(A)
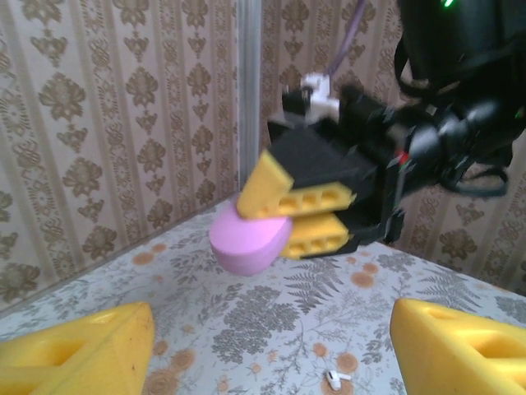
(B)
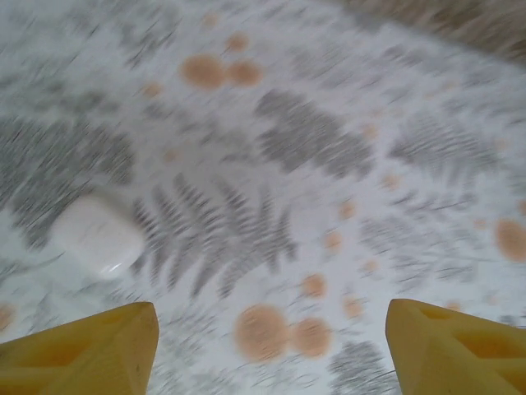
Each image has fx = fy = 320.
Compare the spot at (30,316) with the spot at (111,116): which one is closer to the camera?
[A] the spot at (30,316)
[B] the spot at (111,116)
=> [A] the spot at (30,316)
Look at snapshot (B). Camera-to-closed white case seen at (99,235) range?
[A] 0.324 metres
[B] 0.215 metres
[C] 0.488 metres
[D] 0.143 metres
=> [B] 0.215 metres
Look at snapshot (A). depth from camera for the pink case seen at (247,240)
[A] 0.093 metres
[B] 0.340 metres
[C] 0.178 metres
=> [C] 0.178 metres
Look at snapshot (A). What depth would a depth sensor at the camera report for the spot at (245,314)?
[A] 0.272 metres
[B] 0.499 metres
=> [B] 0.499 metres
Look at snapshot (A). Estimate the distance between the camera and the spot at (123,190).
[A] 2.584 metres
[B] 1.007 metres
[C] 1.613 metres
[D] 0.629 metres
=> [D] 0.629 metres
